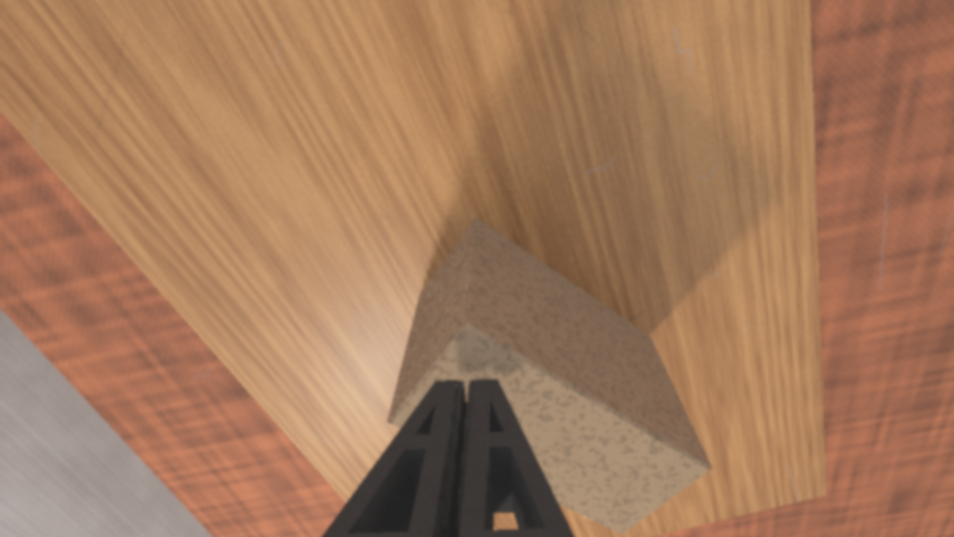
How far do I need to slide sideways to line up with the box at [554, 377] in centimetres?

1.8 centimetres right.

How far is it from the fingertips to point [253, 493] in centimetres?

16.9 centimetres.

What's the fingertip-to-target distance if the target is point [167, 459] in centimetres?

17.6 centimetres.

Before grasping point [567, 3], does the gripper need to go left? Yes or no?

No.

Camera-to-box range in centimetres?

11.0 centimetres.

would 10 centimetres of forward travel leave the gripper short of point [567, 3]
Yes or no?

No.

